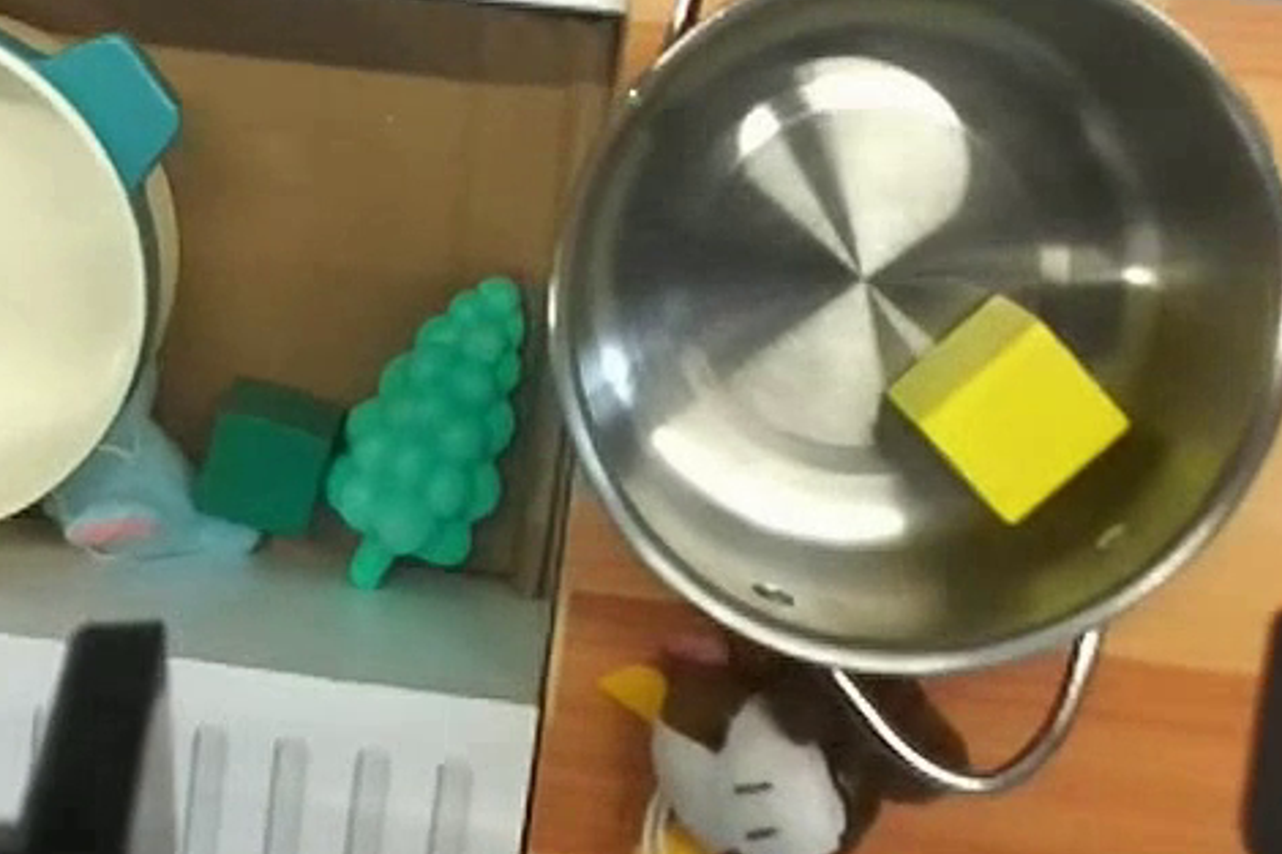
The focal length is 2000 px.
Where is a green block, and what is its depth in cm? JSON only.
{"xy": [274, 435], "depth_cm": 50.7}
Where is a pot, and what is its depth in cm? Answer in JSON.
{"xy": [939, 129], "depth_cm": 41.2}
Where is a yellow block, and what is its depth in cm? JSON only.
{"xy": [1002, 394], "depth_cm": 39.5}
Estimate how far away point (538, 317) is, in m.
0.516
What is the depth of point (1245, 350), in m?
0.360
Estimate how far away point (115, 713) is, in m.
0.137
